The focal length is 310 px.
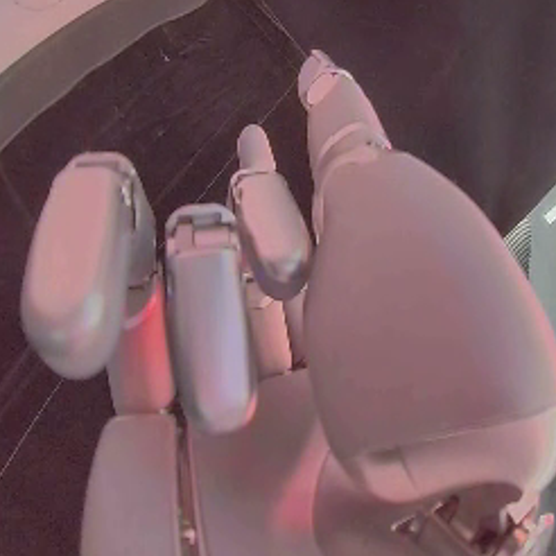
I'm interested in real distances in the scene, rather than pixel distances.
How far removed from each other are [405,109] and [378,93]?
0.112m

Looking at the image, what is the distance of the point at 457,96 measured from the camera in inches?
33.21

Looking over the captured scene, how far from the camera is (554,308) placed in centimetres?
175.2

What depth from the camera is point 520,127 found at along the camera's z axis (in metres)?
0.819

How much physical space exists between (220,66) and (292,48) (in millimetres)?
235

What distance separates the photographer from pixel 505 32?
0.648 meters

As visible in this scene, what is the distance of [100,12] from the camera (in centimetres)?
19.7

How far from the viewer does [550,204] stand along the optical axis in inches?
67.88

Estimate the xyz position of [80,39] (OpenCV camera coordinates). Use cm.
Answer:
(-18.0, -14.6, 20.2)

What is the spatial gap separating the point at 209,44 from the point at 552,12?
3.621 feet

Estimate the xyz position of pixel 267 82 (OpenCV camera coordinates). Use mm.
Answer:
(-43, -446, 807)

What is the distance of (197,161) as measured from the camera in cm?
78.8

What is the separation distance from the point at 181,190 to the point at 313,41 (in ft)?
1.880

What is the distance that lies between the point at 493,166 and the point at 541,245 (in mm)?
1415

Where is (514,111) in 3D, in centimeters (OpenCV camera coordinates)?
(84.4, -44.7, 79.7)

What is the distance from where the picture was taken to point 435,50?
2.544 feet

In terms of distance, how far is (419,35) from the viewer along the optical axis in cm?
75.9

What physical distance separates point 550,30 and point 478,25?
0.275 m
